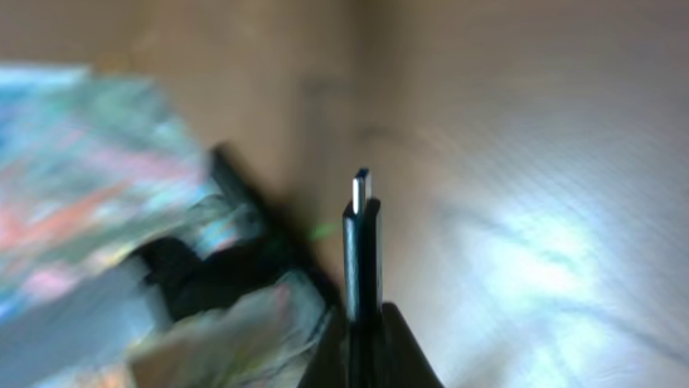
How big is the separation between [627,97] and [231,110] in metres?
0.458

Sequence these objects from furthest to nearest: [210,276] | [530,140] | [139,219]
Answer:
[139,219] > [210,276] > [530,140]

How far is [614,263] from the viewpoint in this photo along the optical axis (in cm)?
23.9

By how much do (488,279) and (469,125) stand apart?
0.115m

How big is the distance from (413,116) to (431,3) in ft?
0.280

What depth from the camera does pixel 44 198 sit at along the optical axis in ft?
2.968

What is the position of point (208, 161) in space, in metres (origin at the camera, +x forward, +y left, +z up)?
(0.592, 0.195, 0.046)

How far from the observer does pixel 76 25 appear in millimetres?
720

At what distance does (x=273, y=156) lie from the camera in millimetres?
493

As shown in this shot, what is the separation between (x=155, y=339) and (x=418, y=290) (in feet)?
0.786

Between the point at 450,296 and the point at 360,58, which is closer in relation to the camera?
the point at 450,296

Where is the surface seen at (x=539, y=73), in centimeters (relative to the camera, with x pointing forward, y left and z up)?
(25.2, -12.3, 7.6)

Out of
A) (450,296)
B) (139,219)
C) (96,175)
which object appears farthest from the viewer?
(139,219)

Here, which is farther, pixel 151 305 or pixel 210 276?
pixel 210 276

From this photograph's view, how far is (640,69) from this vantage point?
21.3 cm

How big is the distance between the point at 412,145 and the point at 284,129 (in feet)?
0.604

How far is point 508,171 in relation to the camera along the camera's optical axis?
27.8 centimetres

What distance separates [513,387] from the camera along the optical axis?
30.5 centimetres

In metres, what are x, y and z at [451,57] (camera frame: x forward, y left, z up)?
(0.296, -0.079, 0.100)

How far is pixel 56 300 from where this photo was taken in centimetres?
36.7

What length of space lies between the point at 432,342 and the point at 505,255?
0.375 feet

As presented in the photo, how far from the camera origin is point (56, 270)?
3.425ft

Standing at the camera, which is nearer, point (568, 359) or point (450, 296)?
point (568, 359)
